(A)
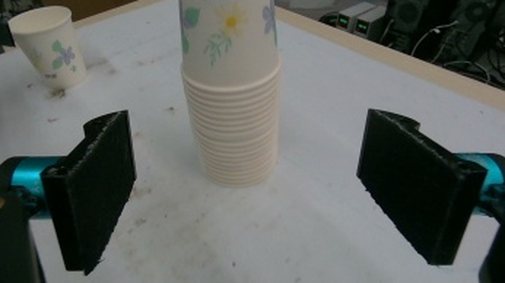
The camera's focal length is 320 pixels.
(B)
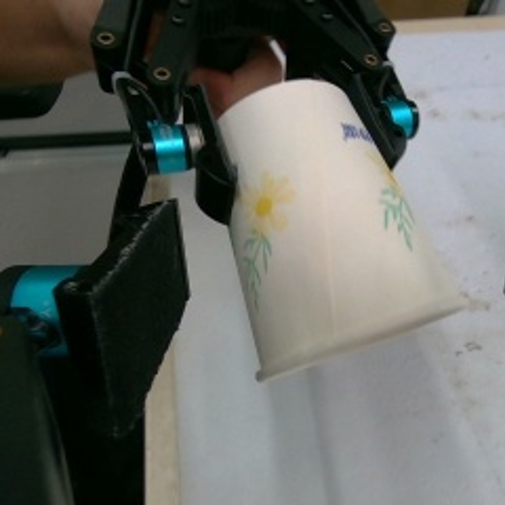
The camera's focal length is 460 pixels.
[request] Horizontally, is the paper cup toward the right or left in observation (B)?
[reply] Right.
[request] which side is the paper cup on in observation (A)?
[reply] Left.
